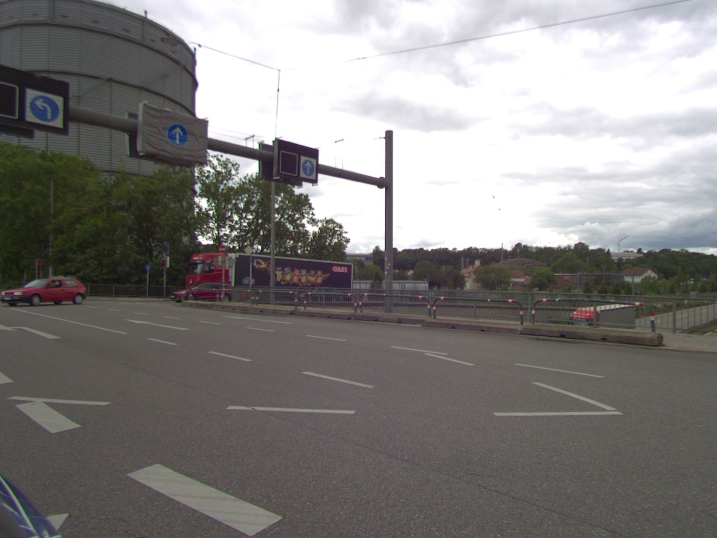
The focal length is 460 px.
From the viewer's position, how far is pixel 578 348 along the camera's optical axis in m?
10.8

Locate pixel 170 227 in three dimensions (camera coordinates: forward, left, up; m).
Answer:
(42.35, 16.74, 3.66)

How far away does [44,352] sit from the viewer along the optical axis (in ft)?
33.4

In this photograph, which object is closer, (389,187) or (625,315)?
(625,315)

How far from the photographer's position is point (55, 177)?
52686mm

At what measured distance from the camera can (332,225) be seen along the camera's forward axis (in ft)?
177

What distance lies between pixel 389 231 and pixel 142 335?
1053 centimetres

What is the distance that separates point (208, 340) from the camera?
12.6 m

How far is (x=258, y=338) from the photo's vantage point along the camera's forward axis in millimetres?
13000

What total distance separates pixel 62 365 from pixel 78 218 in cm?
4053

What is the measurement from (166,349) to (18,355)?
9.19 feet

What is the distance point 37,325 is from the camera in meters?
16.8

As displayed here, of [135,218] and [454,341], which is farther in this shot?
[135,218]

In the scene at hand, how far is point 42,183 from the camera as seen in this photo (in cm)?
4792

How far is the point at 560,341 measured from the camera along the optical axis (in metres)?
11.8

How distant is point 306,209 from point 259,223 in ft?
19.6

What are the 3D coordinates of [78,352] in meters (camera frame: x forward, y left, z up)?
(10.25, 5.97, -1.74)

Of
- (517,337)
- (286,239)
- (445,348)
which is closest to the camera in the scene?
(445,348)

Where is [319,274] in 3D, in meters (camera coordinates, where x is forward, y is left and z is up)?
(45.08, 3.69, -0.47)

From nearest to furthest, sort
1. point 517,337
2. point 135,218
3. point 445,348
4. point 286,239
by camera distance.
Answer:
point 445,348
point 517,337
point 135,218
point 286,239

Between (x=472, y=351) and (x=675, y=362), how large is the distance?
401 centimetres

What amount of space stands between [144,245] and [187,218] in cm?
586

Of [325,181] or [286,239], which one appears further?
[286,239]
